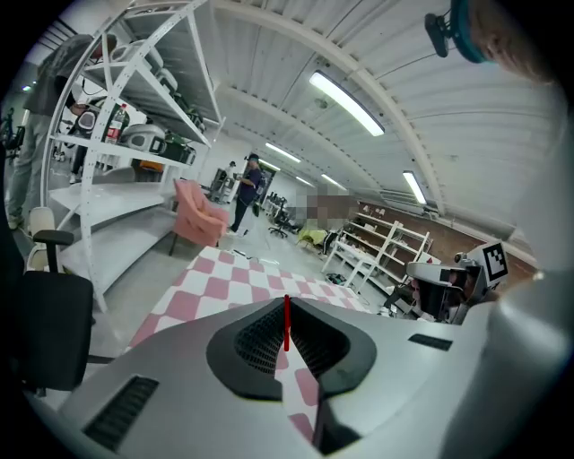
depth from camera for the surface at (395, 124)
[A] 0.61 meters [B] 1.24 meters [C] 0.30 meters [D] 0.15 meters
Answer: [B]
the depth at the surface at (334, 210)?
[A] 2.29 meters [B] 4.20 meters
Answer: [B]
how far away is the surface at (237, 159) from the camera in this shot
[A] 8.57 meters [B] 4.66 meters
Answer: [B]
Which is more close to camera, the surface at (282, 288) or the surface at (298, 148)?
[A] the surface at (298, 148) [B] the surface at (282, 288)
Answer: [B]
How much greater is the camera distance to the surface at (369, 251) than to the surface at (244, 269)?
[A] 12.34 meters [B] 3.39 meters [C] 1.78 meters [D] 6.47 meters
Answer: [B]
